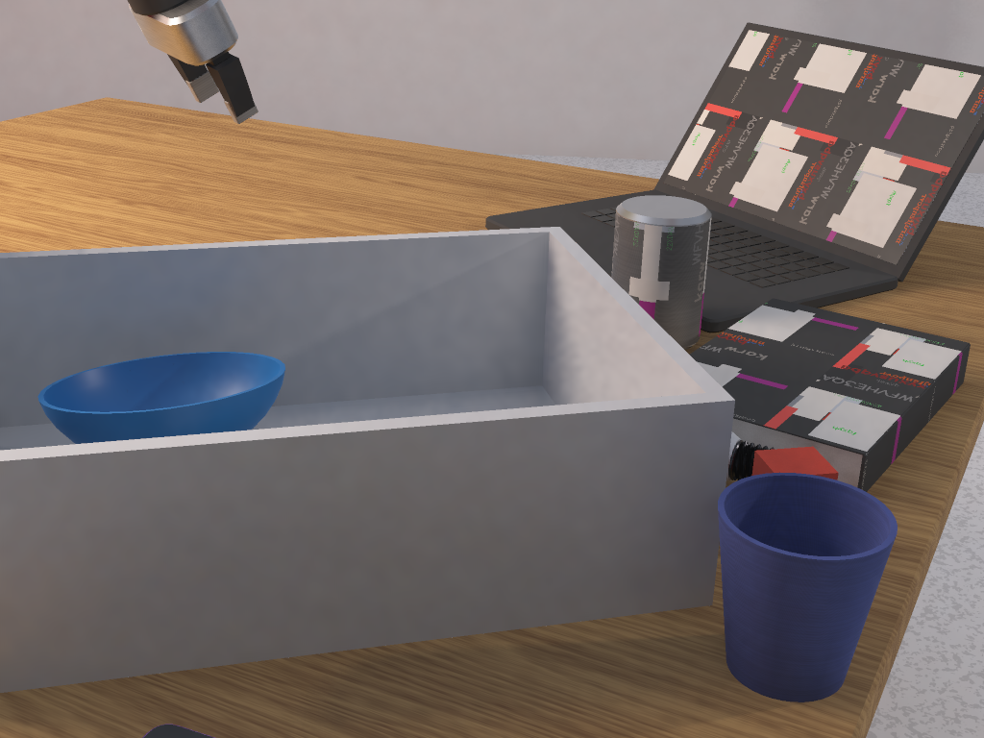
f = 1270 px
What is the distance between the camera and the can at <664, 260>?
About 38.1 in
Determine whether the laptop at <806, 170> or the bowl at <163, 391> is closer to the camera.
The bowl
Looking at this photo, is the book at <833, 383> or pixel <293, 28> farther from where the picture was taken?
Pixel <293, 28>
If you stretched a string from the laptop at <806, 170> straight to the book at <833, 383>, how long would it be?
About 18.0 in
How much more distant from the viewpoint is pixel <889, 713> than pixel <292, 379>?
About 27.7 in
